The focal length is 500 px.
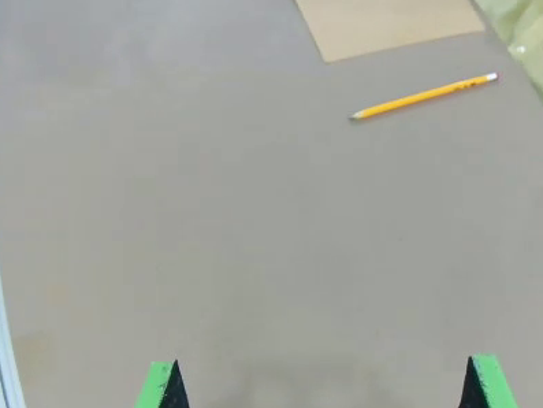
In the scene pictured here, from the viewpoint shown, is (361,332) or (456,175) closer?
(361,332)

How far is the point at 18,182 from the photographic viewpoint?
0.467 metres

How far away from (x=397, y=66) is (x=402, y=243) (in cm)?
20.0

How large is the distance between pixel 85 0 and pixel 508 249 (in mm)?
564

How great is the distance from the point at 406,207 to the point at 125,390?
11.80 inches

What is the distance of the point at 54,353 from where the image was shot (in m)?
0.401

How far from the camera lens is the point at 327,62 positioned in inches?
20.18

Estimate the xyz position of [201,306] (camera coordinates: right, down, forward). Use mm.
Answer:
(-61, 86, 416)

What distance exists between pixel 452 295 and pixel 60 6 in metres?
0.564

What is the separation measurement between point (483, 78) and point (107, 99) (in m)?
0.404

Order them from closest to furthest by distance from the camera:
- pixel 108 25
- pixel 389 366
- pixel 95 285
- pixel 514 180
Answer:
pixel 389 366 → pixel 95 285 → pixel 514 180 → pixel 108 25

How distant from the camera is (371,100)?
493 millimetres

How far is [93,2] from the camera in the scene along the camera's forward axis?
0.561m

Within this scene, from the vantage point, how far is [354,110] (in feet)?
1.603

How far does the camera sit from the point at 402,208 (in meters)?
0.447

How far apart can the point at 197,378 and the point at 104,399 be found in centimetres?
8.5

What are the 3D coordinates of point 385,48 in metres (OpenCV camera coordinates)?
(0.122, -0.172, 0.520)

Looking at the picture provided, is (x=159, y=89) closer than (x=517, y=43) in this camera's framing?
Yes

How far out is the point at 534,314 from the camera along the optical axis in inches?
15.91

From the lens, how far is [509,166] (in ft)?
1.518

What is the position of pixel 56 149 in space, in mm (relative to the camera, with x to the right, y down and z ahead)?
(-222, -57, 479)

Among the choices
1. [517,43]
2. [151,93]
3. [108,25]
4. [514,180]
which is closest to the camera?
[514,180]
